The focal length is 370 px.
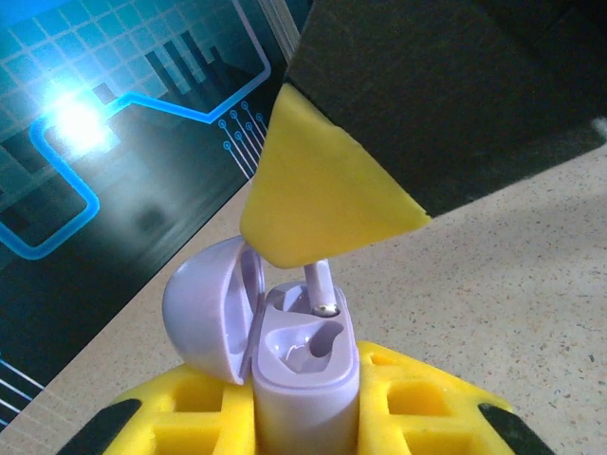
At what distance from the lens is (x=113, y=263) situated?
0.60 m

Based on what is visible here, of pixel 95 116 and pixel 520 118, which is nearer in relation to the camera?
pixel 520 118

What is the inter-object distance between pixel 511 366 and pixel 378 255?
18.6 cm

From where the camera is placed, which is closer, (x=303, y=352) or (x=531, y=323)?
(x=303, y=352)

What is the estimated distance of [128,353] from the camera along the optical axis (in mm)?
504

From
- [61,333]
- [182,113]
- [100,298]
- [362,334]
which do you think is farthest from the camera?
[182,113]

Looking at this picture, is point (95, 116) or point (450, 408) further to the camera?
point (95, 116)

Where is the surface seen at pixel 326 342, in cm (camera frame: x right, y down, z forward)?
(0.5, 2.5, 7.9)

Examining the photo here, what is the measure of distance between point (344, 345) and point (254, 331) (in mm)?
21

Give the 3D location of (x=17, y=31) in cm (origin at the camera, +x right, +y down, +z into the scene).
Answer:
(-38.9, -26.6, 49.8)

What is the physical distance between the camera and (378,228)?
0.07 meters

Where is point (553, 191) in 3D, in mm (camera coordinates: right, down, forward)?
(263, -38, 384)

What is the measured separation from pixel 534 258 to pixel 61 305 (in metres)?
0.62

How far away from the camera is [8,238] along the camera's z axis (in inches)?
19.70

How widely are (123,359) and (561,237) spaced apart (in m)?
0.54

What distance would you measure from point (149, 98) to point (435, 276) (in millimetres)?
549

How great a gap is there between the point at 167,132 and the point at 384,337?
526mm

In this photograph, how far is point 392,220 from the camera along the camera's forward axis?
0.07 meters

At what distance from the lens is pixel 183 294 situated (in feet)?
0.24

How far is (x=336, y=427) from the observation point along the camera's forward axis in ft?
0.22

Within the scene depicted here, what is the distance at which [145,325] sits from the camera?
538mm

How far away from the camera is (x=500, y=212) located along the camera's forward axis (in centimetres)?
39.5

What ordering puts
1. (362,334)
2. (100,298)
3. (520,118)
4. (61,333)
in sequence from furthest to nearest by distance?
(100,298)
(61,333)
(362,334)
(520,118)
